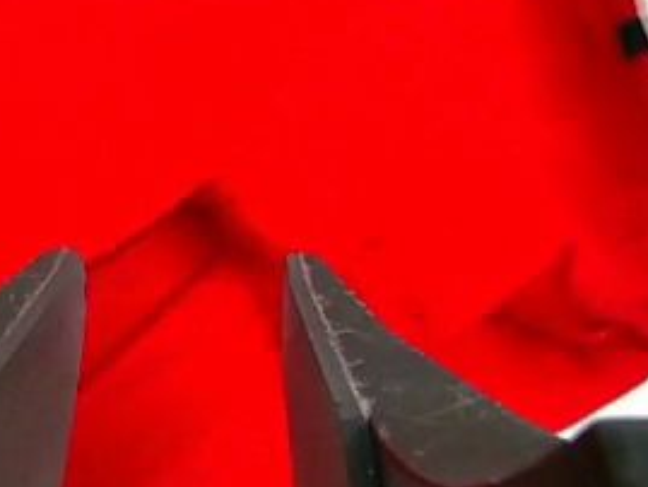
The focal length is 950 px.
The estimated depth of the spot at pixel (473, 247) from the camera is 0.33 meters.
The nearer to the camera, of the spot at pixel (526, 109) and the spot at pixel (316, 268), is the spot at pixel (316, 268).
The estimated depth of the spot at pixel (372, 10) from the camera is 0.31 meters.
